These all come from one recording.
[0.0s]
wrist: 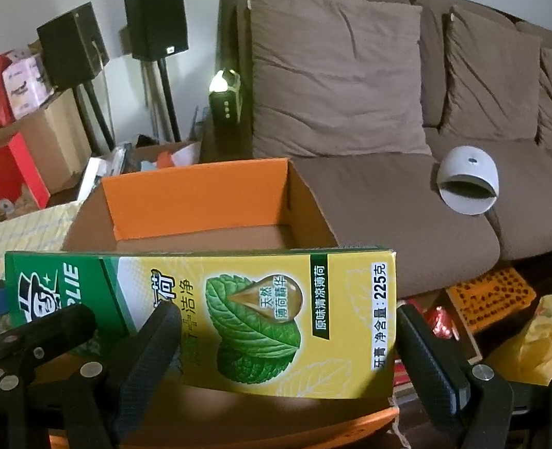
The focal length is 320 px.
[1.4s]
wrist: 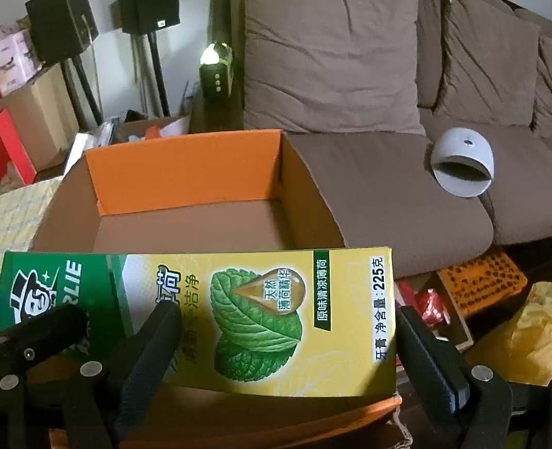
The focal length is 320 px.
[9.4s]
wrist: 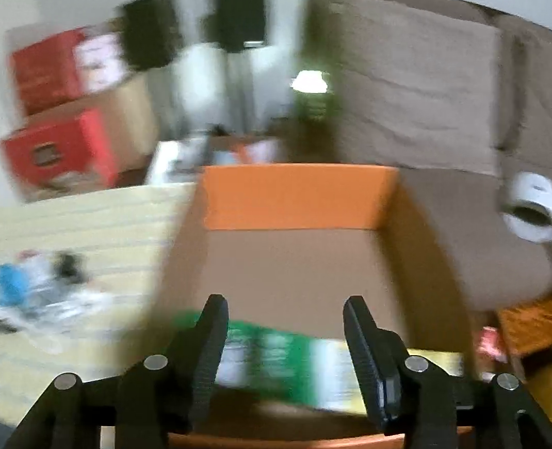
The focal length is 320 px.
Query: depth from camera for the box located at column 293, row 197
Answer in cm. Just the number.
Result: 38.7
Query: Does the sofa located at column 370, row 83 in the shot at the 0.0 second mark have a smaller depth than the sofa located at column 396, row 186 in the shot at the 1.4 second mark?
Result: No.
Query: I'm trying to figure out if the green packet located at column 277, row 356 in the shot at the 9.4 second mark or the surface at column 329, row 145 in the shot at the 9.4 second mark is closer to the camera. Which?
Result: green packet located at column 277, row 356 in the shot at the 9.4 second mark
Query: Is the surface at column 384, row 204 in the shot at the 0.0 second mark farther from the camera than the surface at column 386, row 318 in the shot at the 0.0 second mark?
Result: Yes.
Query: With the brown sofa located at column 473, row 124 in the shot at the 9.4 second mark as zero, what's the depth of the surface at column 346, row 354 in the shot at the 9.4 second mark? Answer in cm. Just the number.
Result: -56.1
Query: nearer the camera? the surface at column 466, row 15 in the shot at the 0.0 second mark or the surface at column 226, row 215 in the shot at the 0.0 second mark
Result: surface at column 226, row 215 in the shot at the 0.0 second mark
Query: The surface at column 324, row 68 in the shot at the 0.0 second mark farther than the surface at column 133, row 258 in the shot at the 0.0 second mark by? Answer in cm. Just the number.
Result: 65.3
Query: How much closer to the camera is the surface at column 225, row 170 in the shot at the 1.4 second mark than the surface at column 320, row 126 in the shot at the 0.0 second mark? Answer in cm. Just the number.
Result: 44.8
